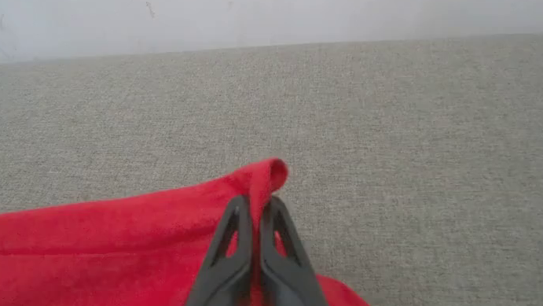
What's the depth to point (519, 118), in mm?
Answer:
273
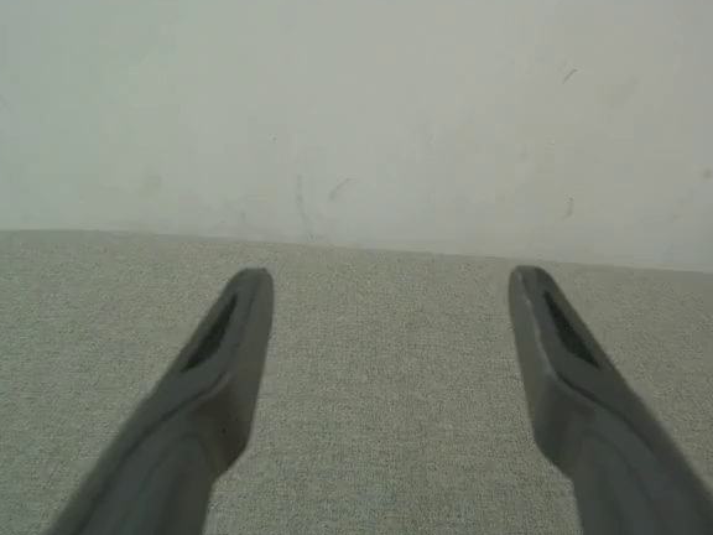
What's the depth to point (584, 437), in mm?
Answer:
73
